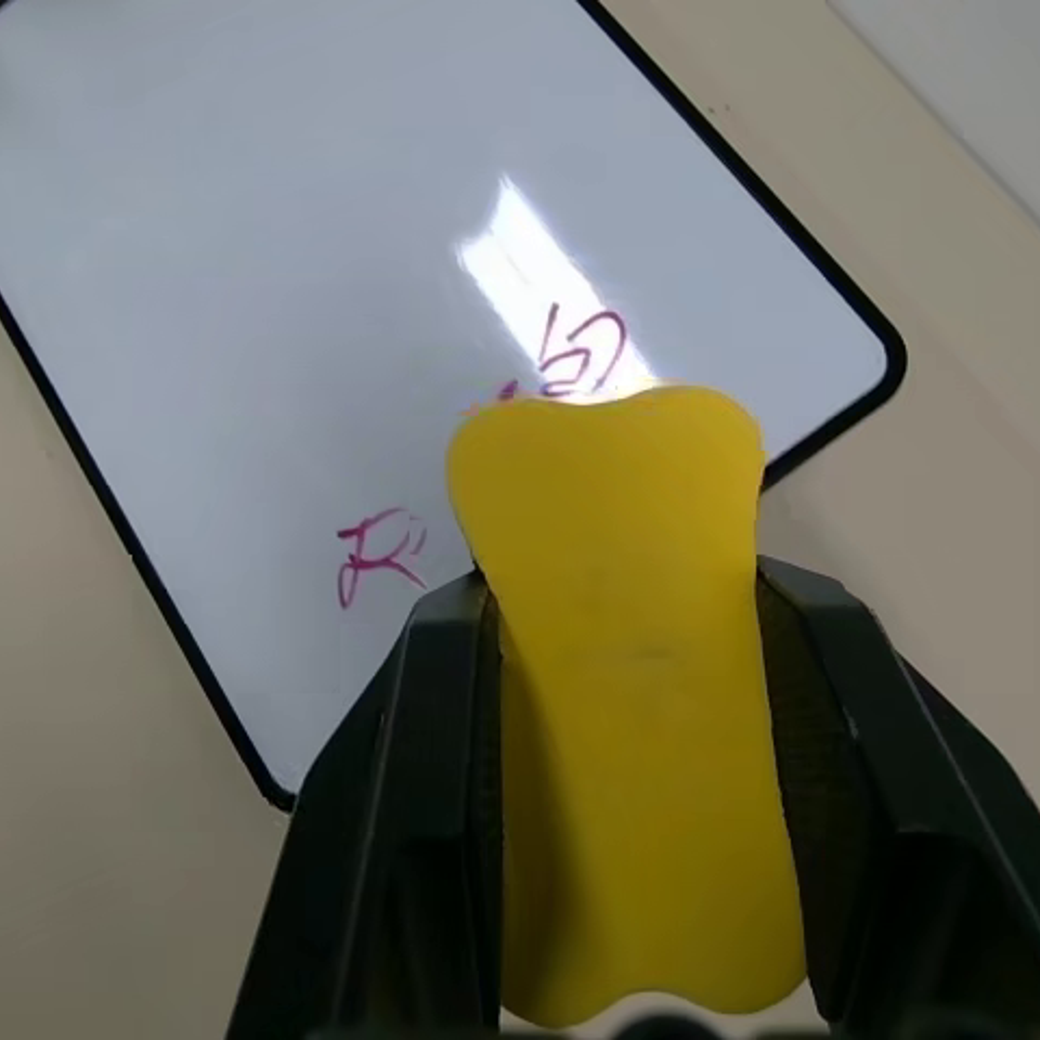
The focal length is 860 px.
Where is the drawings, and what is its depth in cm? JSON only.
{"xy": [583, 345], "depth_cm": 22.3}
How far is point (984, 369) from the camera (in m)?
0.228
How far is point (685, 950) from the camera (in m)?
0.082
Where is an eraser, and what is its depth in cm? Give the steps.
Location: (627, 694)
Opposite edges: (600, 402), (648, 989)
Span in the image = √((648 - 600)² + (989 - 402)²) = 589 px
Physical span ≈ 6.0 cm
Distance from the camera = focal length · physical span / span in the image = 860 · 6.0 / 589 = 8.8 cm
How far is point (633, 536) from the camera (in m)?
0.091
